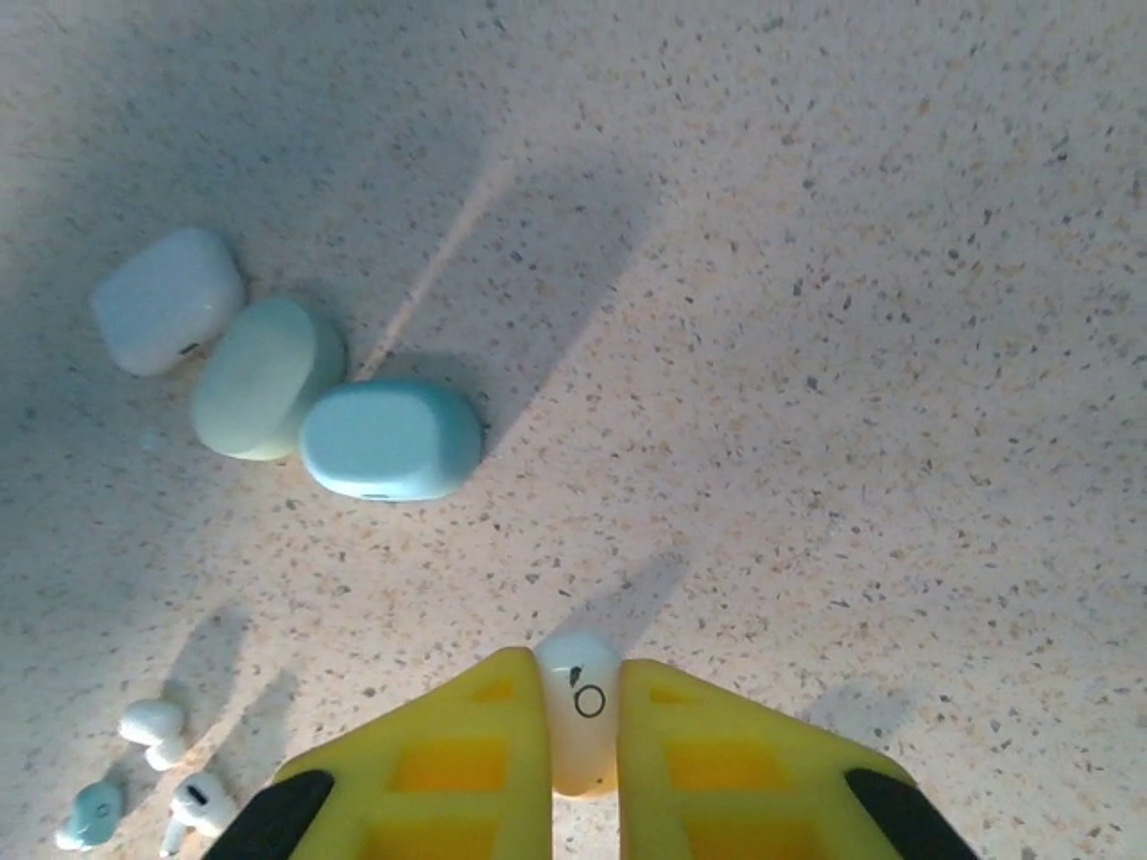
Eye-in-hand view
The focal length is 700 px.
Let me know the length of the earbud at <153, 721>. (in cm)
roughly 2.5 centimetres
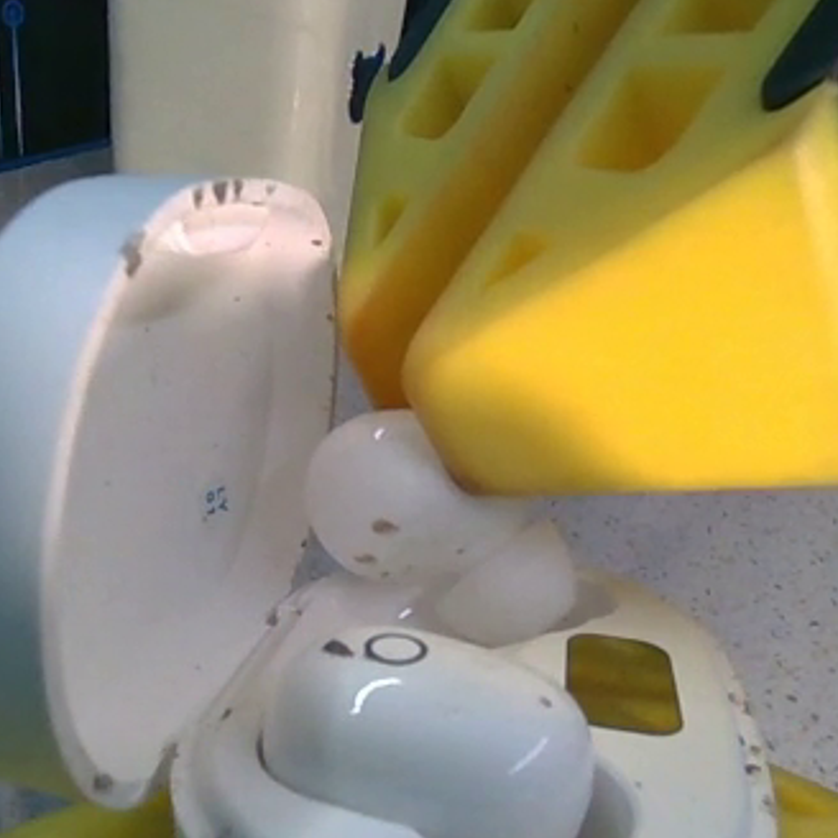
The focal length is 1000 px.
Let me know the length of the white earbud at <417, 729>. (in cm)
roughly 2.1 centimetres
